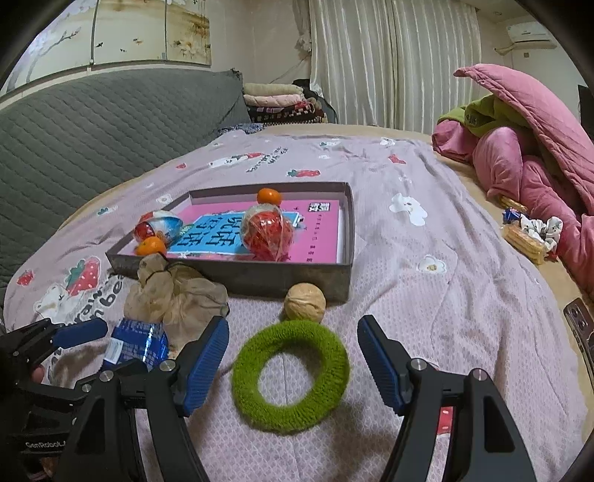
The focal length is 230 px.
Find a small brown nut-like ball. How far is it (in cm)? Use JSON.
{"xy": [304, 300], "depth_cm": 15.9}
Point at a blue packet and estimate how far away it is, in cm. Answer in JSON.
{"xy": [141, 340], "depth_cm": 13.9}
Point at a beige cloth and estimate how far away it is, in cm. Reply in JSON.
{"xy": [174, 295], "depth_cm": 16.5}
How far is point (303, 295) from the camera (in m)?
0.161
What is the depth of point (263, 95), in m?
1.562
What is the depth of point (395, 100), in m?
1.967
